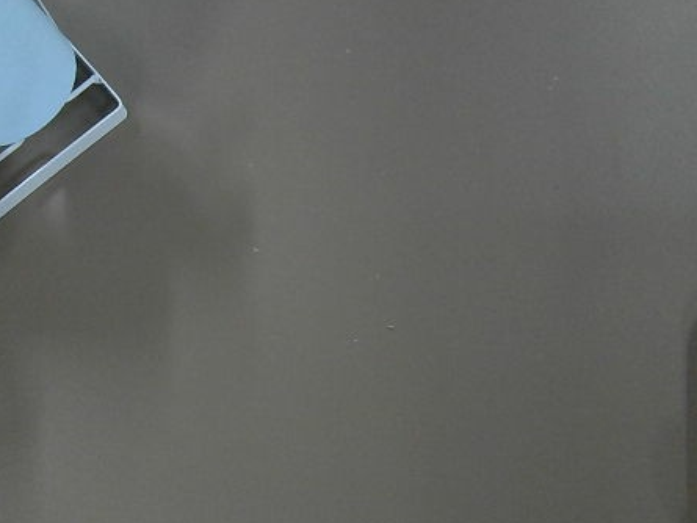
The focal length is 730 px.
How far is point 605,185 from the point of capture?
442mm

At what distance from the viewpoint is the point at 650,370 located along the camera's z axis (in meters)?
0.418

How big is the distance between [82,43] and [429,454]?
0.324 metres

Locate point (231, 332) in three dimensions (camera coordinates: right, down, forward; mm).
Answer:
(-67, 41, 410)

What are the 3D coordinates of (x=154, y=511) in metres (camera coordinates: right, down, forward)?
(-0.105, 0.135, 0.385)

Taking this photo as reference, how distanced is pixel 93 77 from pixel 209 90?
0.069 m

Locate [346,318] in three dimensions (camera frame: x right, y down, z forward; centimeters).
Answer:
(-0.1, 3.3, 41.5)

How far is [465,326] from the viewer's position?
1.371ft

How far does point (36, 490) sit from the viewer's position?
1.261 ft

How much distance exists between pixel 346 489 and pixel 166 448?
0.101 meters

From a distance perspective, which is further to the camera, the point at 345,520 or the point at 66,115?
the point at 66,115

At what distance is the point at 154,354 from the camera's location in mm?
405

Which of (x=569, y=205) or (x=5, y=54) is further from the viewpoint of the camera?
(x=569, y=205)

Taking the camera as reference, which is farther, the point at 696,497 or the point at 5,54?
the point at 696,497

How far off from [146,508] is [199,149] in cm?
20.8

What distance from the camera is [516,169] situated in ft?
1.447

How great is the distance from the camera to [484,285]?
16.69 inches

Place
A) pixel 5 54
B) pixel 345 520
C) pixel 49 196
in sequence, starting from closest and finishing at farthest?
pixel 5 54 < pixel 345 520 < pixel 49 196

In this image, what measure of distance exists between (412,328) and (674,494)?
16.5 centimetres

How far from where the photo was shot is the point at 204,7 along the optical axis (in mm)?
455

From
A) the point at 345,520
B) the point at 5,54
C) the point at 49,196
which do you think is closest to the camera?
the point at 5,54

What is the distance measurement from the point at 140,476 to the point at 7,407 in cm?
8.5

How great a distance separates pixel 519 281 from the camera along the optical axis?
1.397 ft
